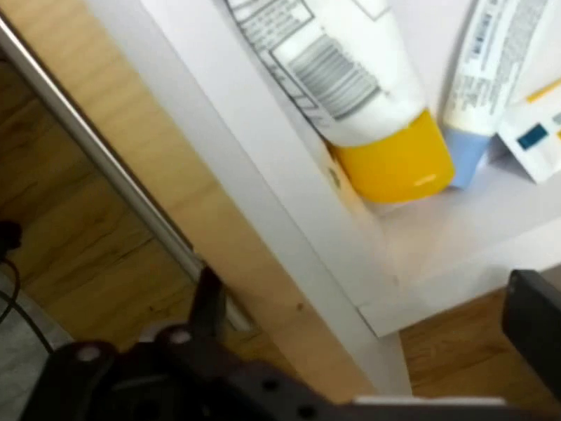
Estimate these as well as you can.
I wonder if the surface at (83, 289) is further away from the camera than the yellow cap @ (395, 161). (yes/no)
yes

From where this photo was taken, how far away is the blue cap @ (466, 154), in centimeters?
18.4 centimeters

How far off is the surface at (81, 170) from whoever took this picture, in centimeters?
101.9 centimeters

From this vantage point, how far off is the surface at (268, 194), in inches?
5.5 inches

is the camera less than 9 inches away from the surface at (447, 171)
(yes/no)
yes

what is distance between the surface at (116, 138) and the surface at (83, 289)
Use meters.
1.112 meters

